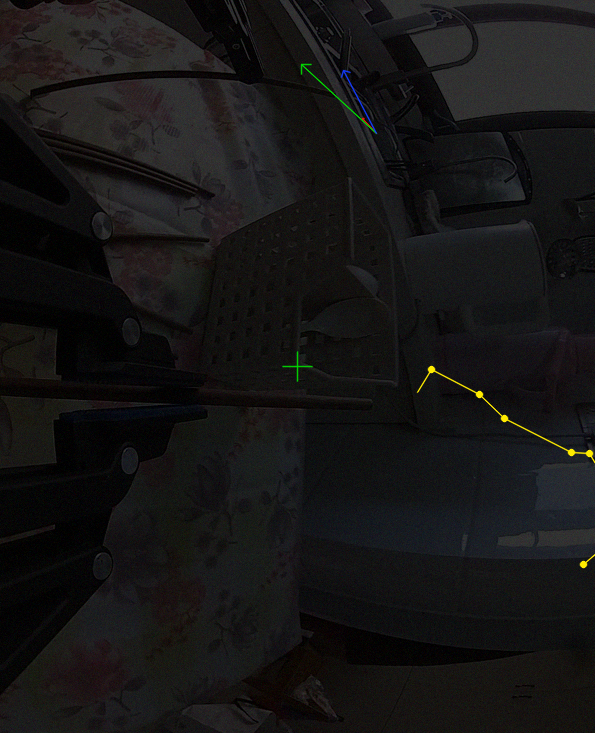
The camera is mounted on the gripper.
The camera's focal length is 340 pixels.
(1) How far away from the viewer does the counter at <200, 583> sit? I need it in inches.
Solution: around 9.8in
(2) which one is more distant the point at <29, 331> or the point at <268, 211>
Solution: the point at <268, 211>
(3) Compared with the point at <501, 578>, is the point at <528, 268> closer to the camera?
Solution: nope
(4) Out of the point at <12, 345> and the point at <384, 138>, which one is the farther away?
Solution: the point at <384, 138>
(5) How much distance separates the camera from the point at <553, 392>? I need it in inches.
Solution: around 20.1in
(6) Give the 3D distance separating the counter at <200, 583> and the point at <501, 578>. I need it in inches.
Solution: around 16.2in
